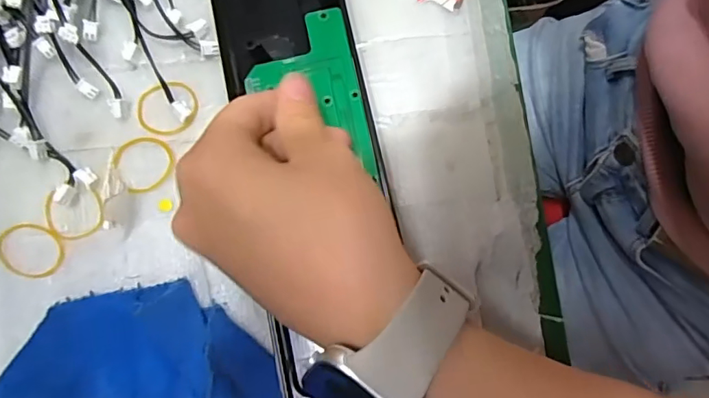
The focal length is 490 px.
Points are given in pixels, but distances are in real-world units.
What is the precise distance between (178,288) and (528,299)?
16.5cm

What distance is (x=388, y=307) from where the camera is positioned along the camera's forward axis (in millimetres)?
153

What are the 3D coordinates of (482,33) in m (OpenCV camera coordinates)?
(0.070, -0.090, 0.264)

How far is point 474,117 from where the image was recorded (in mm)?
253

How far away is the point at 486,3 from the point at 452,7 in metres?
0.02

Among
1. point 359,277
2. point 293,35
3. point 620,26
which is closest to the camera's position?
point 359,277

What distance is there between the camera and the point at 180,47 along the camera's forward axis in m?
0.27

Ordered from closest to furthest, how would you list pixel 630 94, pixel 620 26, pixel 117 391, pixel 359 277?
pixel 359 277 < pixel 117 391 < pixel 630 94 < pixel 620 26

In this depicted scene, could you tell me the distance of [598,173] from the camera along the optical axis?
38.3cm

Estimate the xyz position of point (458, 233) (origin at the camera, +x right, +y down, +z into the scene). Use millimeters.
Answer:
(51, 17, 238)

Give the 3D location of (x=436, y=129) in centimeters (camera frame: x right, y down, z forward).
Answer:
(4.2, -3.6, 25.1)

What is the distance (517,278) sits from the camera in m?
0.23

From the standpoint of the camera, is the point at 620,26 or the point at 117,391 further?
the point at 620,26

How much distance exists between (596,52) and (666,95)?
0.15 m

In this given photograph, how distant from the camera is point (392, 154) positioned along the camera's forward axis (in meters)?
0.25

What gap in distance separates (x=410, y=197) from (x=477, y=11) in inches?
4.41

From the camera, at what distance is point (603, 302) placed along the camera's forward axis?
42.3 centimetres

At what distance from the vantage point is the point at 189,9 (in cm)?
28.0

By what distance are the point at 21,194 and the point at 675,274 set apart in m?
0.43

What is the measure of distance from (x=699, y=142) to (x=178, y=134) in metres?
0.27

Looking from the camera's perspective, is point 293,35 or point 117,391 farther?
point 293,35

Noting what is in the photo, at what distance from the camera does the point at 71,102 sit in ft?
0.88

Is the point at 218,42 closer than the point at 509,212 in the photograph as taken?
No
